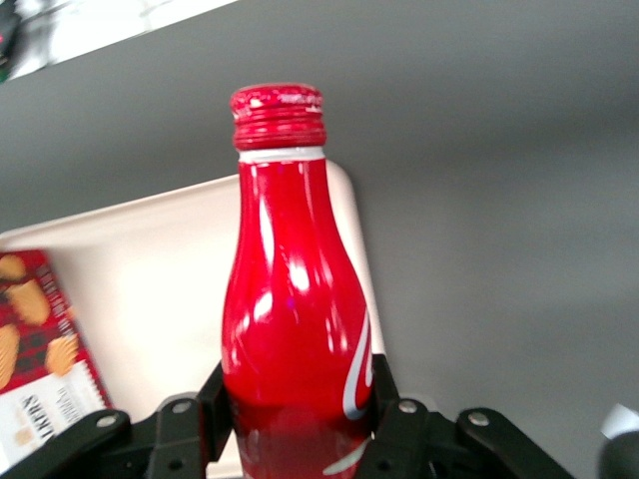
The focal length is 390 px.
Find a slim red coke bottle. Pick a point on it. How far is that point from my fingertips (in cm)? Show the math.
Where the fingertips would meet: at (299, 372), depth ≈ 15.5 cm
Slim red coke bottle: at (296, 329), depth ≈ 10.3 cm
Ahead = object depth − fingertip depth = 10.3 − 15.5 = -5.2 cm
Right of the fingertips ≈ 0.2 cm
Down from the fingertips ≈ -2.9 cm
Distance = √(ahead² + right² + down²) = √((-5.2)² + 0.2² + (-2.9)²) = 6.0 cm
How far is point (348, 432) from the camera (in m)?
0.113
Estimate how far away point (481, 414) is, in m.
0.099
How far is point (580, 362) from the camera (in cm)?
30.7
